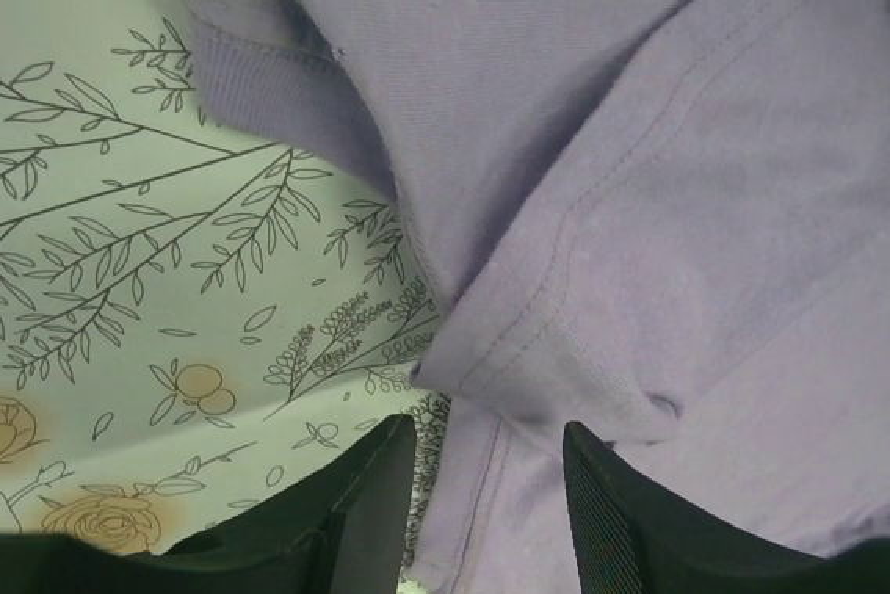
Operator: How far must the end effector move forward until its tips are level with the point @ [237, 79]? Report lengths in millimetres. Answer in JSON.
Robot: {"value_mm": 33}
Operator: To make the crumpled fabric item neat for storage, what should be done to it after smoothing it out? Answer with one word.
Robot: Fold
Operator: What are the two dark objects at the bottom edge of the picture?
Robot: Gripper fingers
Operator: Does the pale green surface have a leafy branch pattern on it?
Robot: Yes, it does
